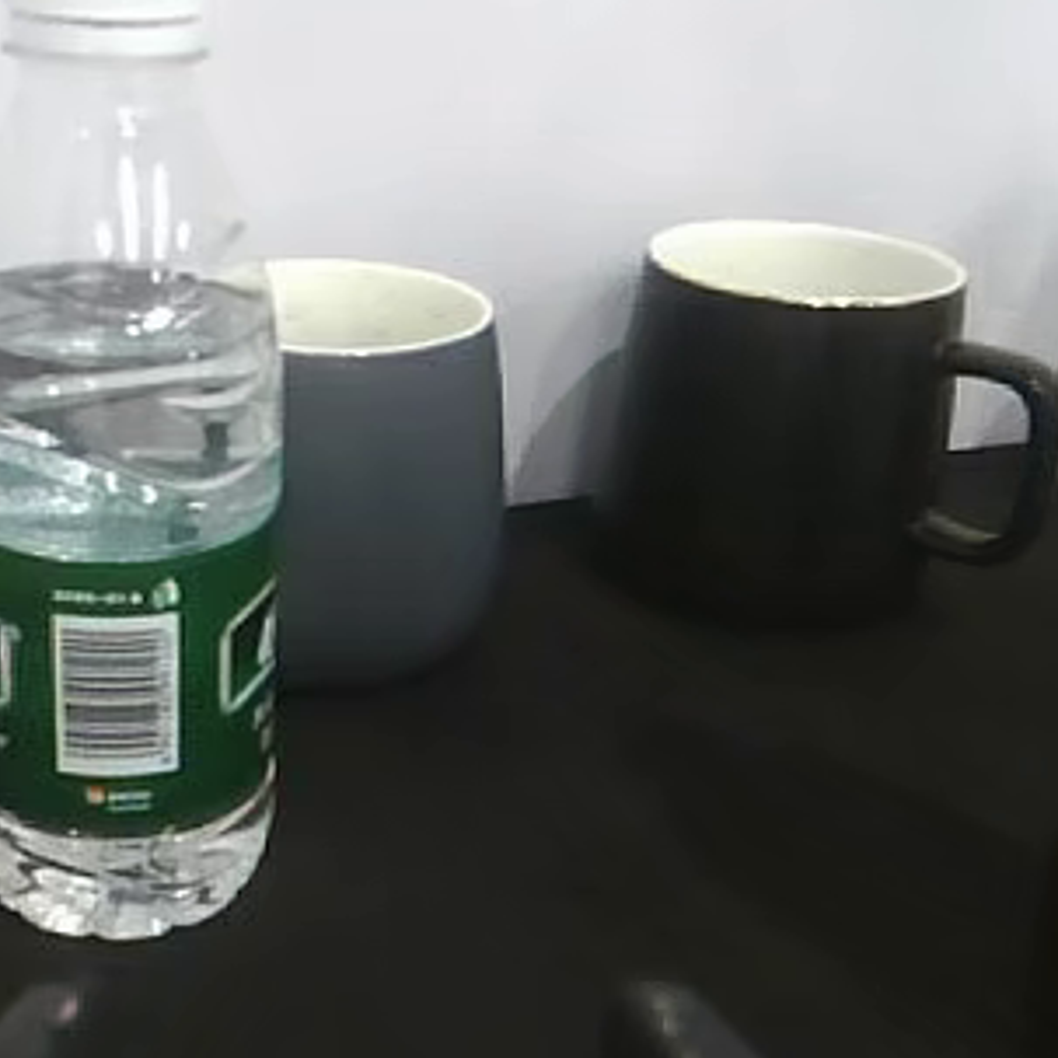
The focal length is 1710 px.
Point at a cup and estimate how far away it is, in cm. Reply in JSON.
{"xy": [797, 354], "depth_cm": 40.9}
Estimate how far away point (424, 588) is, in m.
0.384
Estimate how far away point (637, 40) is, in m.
0.463
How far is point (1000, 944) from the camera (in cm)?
31.4
